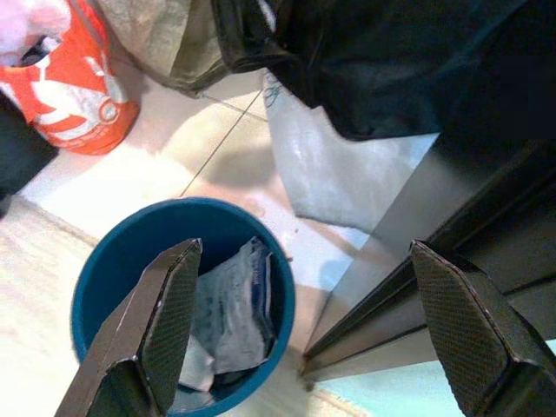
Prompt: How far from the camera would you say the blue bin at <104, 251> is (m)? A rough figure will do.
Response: around 0.50 meters

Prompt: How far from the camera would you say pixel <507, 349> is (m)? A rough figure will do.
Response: around 0.07 meters

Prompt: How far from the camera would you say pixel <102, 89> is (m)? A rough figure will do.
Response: around 0.82 meters

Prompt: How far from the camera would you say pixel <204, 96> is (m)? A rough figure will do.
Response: around 1.06 meters

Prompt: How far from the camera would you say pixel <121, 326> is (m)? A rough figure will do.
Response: around 0.07 meters

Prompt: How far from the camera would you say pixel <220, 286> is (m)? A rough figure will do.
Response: around 0.62 meters

